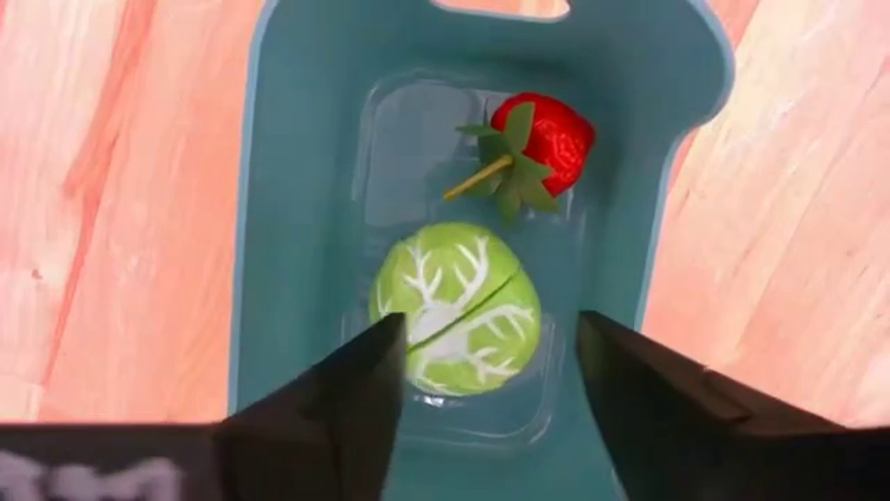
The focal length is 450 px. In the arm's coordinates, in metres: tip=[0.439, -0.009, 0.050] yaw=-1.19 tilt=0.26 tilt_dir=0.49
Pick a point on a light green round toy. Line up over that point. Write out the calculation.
Light green round toy: at (452, 280)
Where the gripper would land: (486, 313)
Gap right in the image ≈ -0.009 m
Gap up in the image ≈ 0.009 m
Image right, in the arm's axes = (cos(yaw), sin(yaw)) = (cos(-1.19), sin(-1.19)) = (0.372, -0.928)
Image up, in the arm's axes = (-sin(yaw), cos(yaw)) = (0.928, 0.372)
Move = gap right × image right + gap up × image up = -0.009 × (0.372, -0.928) + 0.009 × (0.928, 0.372) = (0.005, 0.012) m
New position = tip + move = (0.439, -0.009) + (0.005, 0.012) = (0.444, 0.003) m
Length of the move = √(0.005² + 0.012²) = 0.013 m
Lined up before the move (within 0.02 m)? 0.013 < 0.02, so yes
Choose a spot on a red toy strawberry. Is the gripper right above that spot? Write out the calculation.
Red toy strawberry: at (536, 141)
Where the gripper would land: (486, 313)
Gap right in the image ≈ 0.016 m
Gap up in the image ≈ 0.050 m
Image right, in the arm's axes = (cos(yaw), sin(yaw)) = (cos(-1.19), sin(-1.19)) = (0.372, -0.928)
Image up, in the arm's axes = (-sin(yaw), cos(yaw)) = (0.928, 0.372)
Move = gap right × image right + gap up × image up = 0.016 × (0.372, -0.928) + 0.050 × (0.928, 0.372) = (0.052, 0.004) m
New position = tip + move = (0.439, -0.009) + (0.052, 0.004) = (0.491, -0.005) m
Length of the move = √(0.052² + 0.004²) = 0.052 m
Lined up (within 0.02 m)? 0.052 ≥ 0.02, so no
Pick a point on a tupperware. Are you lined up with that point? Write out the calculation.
Tupperware: at (378, 71)
Where the gripper would land: (486, 313)
Gap right in the image ≈ -0.035 m
Gap up in the image ≈ 0.076 m
Image right, in the arm's axes = (cos(yaw), sin(yaw)) = (cos(-1.19), sin(-1.19)) = (0.372, -0.928)
Image up, in the arm's axes = (-sin(yaw), cos(yaw)) = (0.928, 0.372)
Move = gap right × image right + gap up × image up = -0.035 × (0.372, -0.928) + 0.076 × (0.928, 0.372) = (0.058, 0.061) m
New position = tip + move = (0.439, -0.009) + (0.058, 0.061) = (0.497, 0.052) m
Length of the move = √(0.058² + 0.061²) = 0.084 m
Lined up (within 0.02 m)? 0.084 ≥ 0.02, so no
